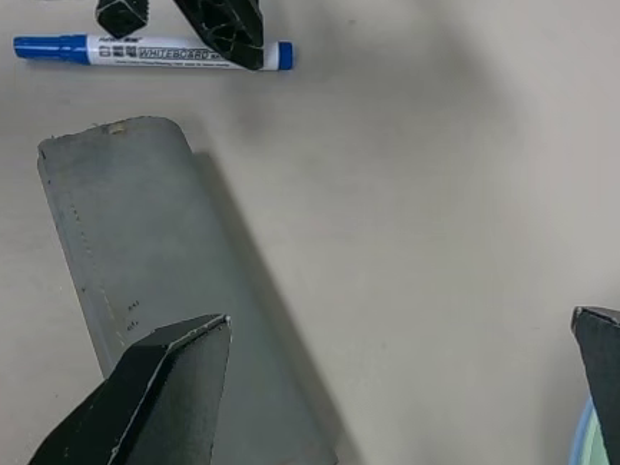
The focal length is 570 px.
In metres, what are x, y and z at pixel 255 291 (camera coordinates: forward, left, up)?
(0.217, 0.020, -0.023)

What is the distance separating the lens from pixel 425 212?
0.801 feet

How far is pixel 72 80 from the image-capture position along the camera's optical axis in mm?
267

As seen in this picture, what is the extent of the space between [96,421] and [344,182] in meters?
0.192

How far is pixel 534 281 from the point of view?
23.0 centimetres

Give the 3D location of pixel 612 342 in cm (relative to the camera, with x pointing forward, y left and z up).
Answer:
(8.7, -4.9, -1.8)

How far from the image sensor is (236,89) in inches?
10.75

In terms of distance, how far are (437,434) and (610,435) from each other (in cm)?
11.4

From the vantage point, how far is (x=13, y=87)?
0.860 feet

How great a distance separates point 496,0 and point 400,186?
0.162m

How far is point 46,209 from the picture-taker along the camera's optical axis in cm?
23.3

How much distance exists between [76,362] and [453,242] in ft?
0.505

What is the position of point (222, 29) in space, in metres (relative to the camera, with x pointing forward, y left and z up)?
(0.231, 0.034, 0.081)

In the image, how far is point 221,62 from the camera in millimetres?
275

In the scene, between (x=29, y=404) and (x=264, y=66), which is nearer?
(x=29, y=404)

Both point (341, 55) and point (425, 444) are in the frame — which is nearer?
point (425, 444)

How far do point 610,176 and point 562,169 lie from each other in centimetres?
2.8

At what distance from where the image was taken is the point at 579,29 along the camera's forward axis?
0.335 metres

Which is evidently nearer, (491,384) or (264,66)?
(491,384)

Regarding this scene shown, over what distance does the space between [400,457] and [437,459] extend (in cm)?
1.3

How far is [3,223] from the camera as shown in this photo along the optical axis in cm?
22.7
